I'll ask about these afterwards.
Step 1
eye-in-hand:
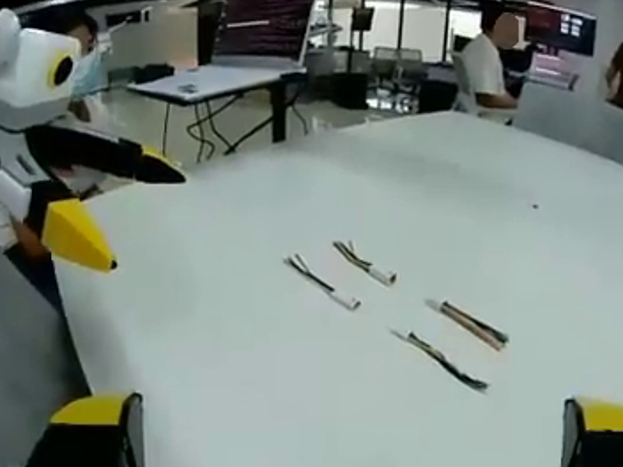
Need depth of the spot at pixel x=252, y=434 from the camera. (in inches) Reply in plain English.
Its depth is about 8.6 inches.
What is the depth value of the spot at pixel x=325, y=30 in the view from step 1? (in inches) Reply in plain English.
213.0 inches.
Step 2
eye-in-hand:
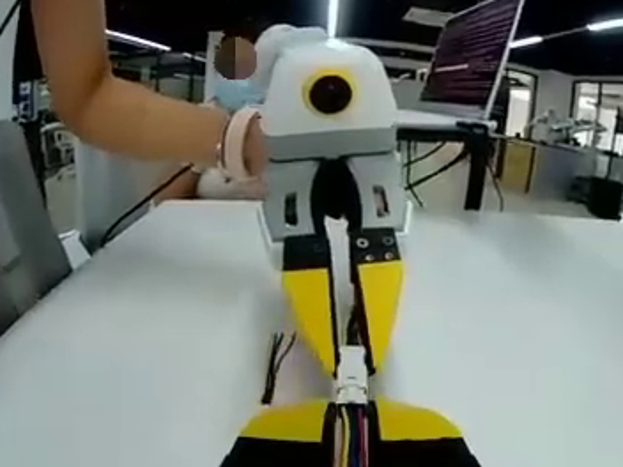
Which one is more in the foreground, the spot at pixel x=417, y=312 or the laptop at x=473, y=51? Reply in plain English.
Should be the spot at pixel x=417, y=312.
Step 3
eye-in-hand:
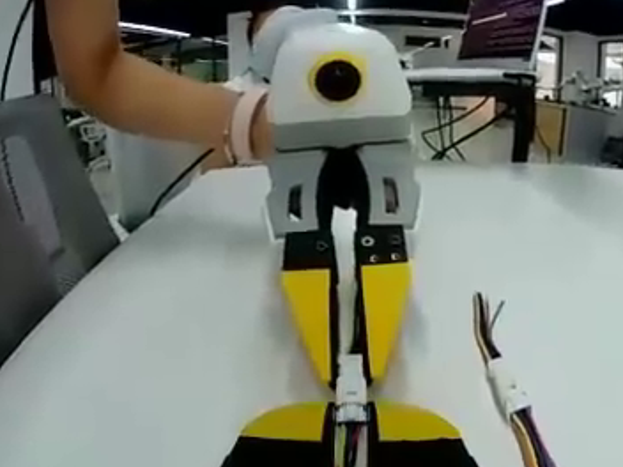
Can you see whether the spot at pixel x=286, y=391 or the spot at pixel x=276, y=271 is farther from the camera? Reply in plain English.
The spot at pixel x=276, y=271 is deeper.
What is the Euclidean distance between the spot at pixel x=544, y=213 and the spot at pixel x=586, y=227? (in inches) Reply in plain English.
The distance is about 2.1 inches.
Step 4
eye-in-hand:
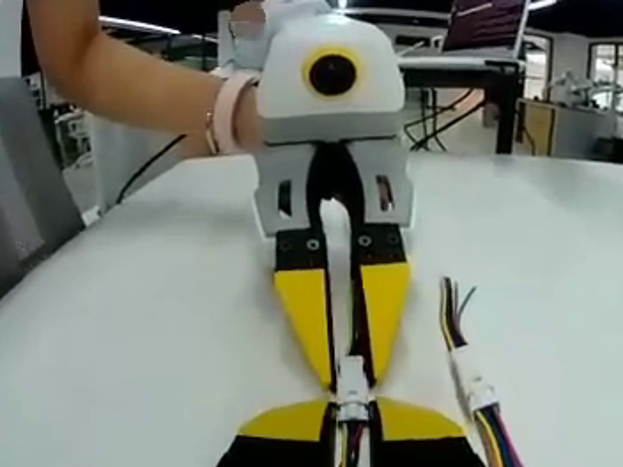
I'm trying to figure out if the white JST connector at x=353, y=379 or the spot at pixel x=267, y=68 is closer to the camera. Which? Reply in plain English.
The white JST connector at x=353, y=379 is nearer.
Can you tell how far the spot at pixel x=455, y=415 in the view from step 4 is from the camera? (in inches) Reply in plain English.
Roughly 4.7 inches from the viewpoint.
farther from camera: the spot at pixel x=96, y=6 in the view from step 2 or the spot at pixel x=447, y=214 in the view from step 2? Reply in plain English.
The more distant is the spot at pixel x=447, y=214 in the view from step 2.
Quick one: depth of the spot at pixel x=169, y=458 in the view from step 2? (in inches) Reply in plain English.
Its depth is about 6.0 inches.
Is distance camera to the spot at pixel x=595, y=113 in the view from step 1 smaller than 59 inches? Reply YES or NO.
YES
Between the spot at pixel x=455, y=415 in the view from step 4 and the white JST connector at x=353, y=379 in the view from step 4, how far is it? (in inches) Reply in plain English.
Approximately 1.6 inches.
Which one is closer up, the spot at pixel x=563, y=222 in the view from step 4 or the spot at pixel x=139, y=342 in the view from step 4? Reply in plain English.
the spot at pixel x=139, y=342 in the view from step 4
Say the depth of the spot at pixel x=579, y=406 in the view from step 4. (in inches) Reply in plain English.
About 4.3 inches from the camera.
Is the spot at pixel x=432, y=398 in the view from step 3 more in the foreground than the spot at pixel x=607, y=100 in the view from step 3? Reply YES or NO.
YES
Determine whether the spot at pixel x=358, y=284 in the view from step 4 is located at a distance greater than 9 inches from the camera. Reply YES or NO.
NO
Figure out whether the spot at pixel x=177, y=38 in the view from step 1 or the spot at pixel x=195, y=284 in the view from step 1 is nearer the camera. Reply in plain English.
That would be the spot at pixel x=195, y=284 in the view from step 1.
